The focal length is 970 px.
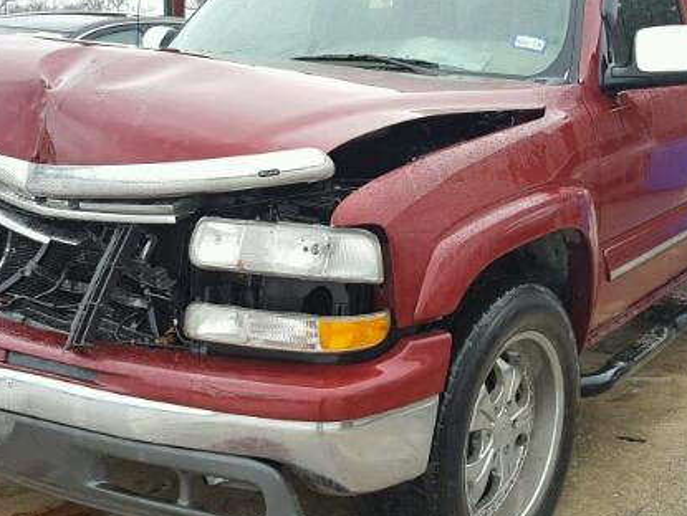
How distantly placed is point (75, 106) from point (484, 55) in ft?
4.88

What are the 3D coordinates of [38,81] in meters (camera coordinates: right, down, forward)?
(-0.75, -0.43, 2.34)

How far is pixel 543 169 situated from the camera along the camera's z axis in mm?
2661

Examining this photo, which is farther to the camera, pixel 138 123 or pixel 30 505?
pixel 30 505

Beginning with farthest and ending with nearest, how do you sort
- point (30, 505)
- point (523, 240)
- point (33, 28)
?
point (33, 28), point (30, 505), point (523, 240)

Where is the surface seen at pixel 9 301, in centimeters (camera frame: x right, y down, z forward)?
(-85, 11, 244)

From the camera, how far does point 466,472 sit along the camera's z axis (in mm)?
2488

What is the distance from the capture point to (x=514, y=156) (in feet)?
8.33

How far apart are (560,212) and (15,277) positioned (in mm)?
1447

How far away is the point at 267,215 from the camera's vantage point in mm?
2224

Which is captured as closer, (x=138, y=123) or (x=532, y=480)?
(x=138, y=123)

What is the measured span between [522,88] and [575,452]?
147 centimetres

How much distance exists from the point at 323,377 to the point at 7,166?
951 millimetres

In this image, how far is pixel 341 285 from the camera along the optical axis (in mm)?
2148

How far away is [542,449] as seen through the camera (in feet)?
9.48

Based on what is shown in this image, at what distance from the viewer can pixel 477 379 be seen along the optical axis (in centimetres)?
239

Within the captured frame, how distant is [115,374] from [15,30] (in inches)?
190

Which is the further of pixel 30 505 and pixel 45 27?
pixel 45 27

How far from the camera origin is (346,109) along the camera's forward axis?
226 centimetres

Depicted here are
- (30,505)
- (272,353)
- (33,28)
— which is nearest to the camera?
(272,353)

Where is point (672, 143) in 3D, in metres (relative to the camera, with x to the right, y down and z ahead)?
(1.19, -0.42, 3.54)

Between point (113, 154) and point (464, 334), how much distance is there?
956 mm

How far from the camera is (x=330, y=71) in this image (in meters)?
2.91
